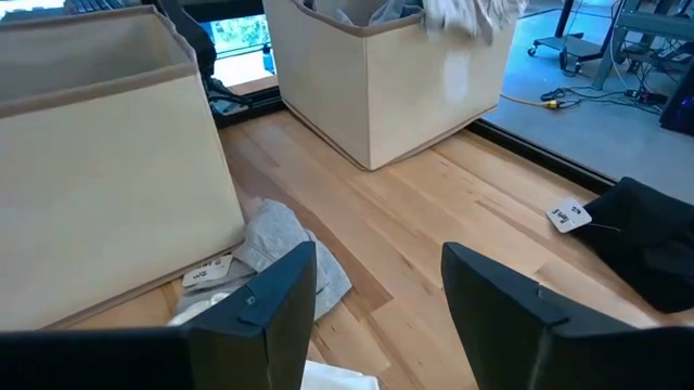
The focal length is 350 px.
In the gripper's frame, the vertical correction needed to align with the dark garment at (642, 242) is 109 mm down.
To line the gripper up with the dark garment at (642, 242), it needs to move 277 mm right.
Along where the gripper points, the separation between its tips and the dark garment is 214 mm.
